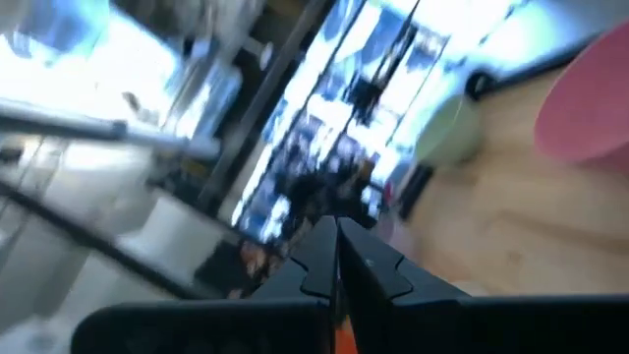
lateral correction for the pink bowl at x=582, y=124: right
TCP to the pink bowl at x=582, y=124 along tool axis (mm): 211
